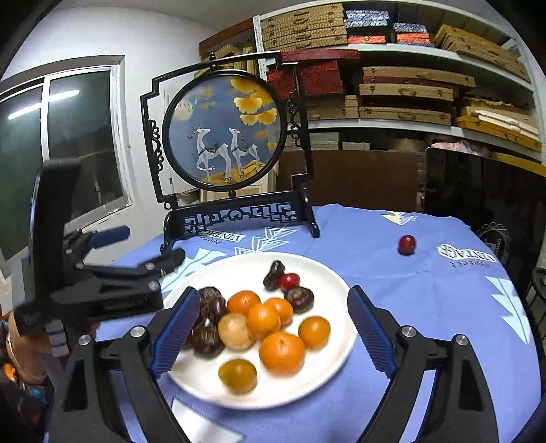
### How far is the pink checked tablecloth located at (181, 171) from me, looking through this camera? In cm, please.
I can't tell, because I don't see any pink checked tablecloth.

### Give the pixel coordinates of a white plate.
(239, 269)

